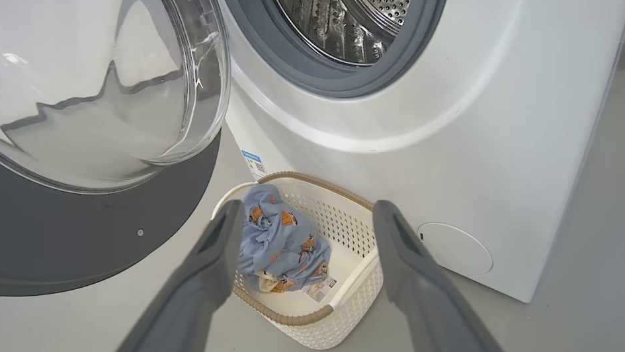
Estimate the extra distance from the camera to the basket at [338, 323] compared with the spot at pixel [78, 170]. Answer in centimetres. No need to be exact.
15
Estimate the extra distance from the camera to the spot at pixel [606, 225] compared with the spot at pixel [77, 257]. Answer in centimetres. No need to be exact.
25
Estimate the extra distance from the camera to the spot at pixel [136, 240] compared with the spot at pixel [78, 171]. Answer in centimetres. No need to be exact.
6
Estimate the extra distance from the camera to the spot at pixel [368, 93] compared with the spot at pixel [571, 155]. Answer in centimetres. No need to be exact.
12
